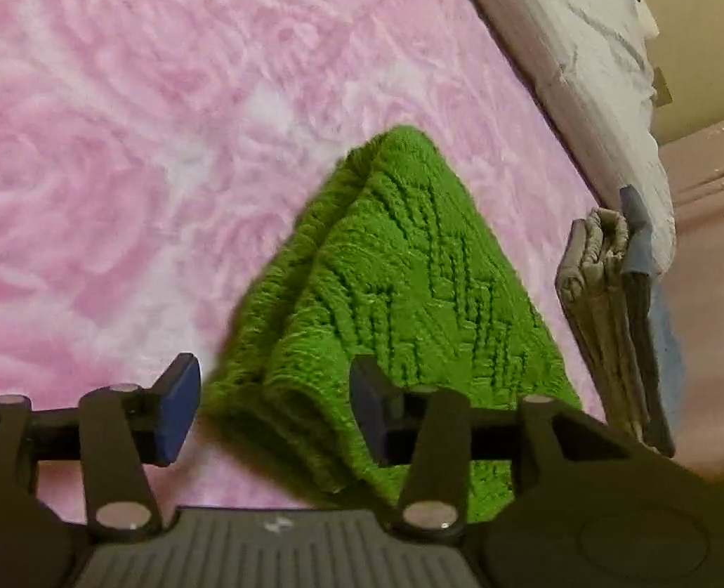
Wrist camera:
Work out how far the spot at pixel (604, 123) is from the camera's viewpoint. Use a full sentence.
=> From the viewpoint of this photo, the spot at pixel (604, 123) is 0.775 m away.
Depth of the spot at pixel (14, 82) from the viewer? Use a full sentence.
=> In camera coordinates, the spot at pixel (14, 82) has a depth of 0.171 m.
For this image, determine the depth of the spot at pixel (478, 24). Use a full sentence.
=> In camera coordinates, the spot at pixel (478, 24) has a depth of 0.655 m.
